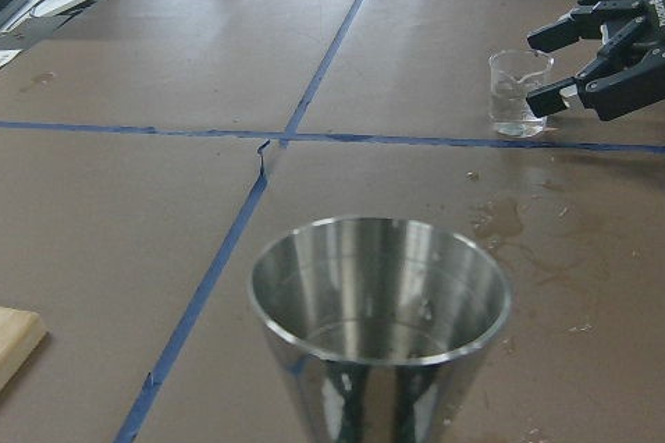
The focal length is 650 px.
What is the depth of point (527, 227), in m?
0.438
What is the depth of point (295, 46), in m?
0.740
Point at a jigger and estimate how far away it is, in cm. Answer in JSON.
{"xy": [383, 311], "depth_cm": 20.9}
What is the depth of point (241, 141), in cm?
57.8
